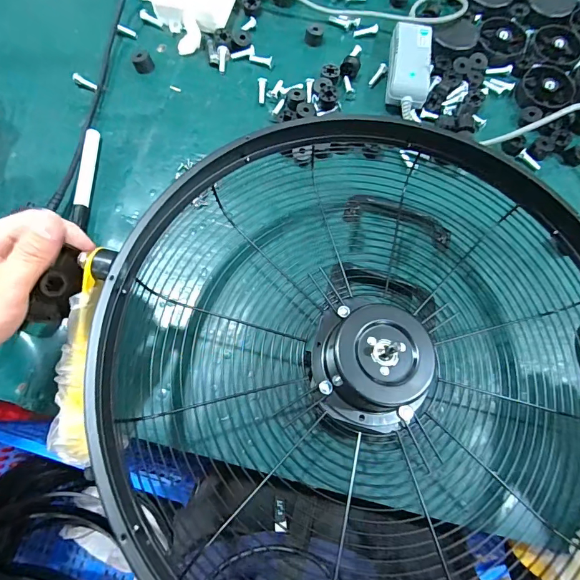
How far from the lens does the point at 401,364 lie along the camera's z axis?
326mm

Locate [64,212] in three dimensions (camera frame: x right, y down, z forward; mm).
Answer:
(-251, -86, 434)

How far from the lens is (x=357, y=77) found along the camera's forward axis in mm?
526

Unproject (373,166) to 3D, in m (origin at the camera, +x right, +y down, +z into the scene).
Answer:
(0.091, -0.134, 0.421)

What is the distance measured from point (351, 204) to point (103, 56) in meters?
0.39

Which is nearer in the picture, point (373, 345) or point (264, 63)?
point (373, 345)

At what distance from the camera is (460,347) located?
43.0 centimetres

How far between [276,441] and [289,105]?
40.3 centimetres

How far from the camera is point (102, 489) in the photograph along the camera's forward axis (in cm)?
24.0

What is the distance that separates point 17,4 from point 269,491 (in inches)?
29.19

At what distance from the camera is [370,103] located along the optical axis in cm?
52.2

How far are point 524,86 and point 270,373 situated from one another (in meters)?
0.50

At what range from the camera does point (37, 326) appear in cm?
40.8

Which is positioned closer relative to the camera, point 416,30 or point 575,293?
point 575,293

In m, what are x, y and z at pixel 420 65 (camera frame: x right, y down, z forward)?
(0.161, -0.278, 0.484)

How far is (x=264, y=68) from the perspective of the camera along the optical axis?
0.52m

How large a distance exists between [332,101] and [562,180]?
1.001ft

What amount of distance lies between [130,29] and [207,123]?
0.19m

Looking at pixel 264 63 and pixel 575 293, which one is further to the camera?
pixel 264 63

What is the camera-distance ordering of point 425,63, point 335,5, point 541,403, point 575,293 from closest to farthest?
point 575,293 → point 541,403 → point 425,63 → point 335,5

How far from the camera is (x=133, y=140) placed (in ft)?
1.58

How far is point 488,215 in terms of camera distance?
1.358 feet

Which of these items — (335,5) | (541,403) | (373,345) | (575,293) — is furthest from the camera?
(335,5)
